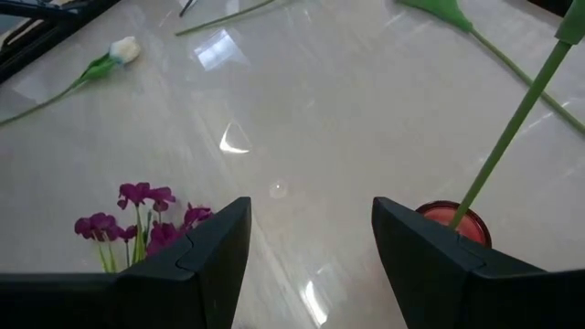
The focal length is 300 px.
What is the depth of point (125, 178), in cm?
37.3
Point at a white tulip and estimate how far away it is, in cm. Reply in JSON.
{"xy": [124, 48], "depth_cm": 46.2}
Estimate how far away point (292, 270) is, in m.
0.275
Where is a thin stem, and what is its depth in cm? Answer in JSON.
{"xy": [561, 48], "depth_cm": 10.1}
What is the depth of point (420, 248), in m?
0.075
